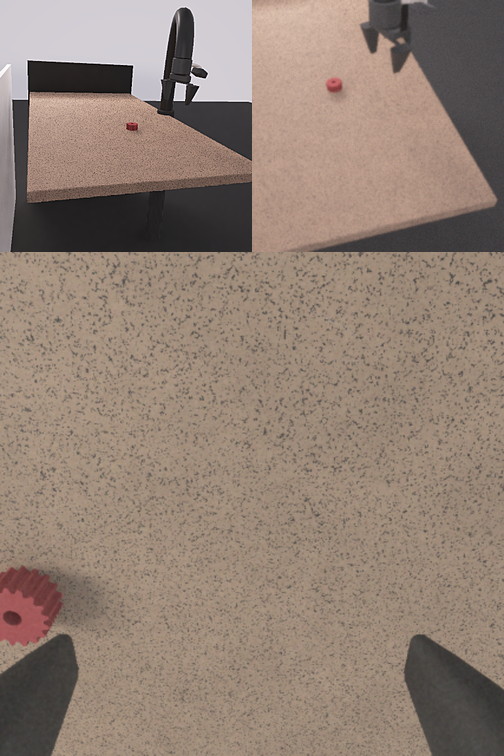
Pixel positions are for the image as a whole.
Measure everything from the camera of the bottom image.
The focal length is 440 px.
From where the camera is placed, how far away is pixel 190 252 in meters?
0.202

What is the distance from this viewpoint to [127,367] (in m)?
0.225

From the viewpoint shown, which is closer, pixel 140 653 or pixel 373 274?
pixel 373 274

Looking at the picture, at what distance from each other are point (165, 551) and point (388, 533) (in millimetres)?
137

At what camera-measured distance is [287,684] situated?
32.9cm

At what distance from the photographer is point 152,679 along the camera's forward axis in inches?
12.88

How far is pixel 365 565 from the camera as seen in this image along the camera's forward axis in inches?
11.07

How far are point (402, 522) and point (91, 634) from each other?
0.732ft

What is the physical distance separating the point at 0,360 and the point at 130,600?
0.165 metres

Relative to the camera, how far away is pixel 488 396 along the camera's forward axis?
0.234 metres

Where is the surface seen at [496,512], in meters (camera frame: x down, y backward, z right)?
(0.005, -0.265, 0.142)

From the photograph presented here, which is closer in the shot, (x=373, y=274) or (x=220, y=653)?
(x=373, y=274)

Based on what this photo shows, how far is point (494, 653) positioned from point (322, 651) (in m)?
0.117

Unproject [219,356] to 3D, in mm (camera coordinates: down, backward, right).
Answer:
(-75, -223, -17)

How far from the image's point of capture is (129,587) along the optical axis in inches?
11.36

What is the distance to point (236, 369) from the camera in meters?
0.226
